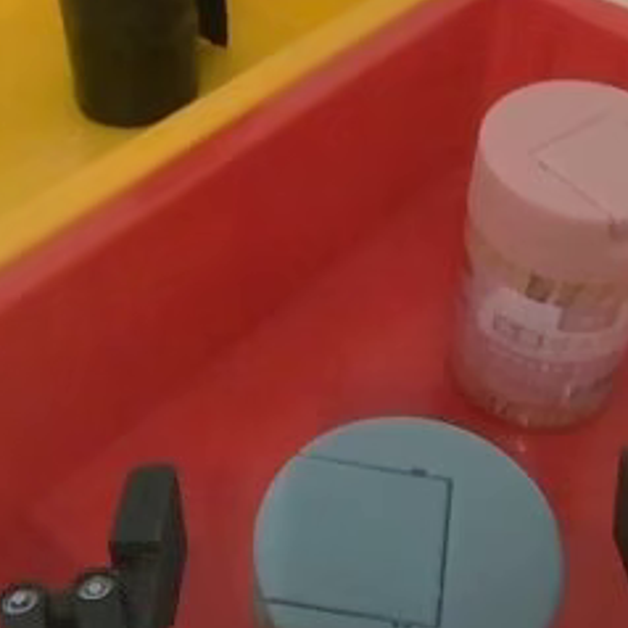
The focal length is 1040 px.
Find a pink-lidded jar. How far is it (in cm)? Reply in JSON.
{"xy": [571, 254], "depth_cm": 22.7}
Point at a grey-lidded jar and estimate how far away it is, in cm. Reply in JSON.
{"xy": [373, 558], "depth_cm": 16.0}
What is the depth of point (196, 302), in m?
0.26
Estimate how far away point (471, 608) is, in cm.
15.5
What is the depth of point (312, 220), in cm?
28.9
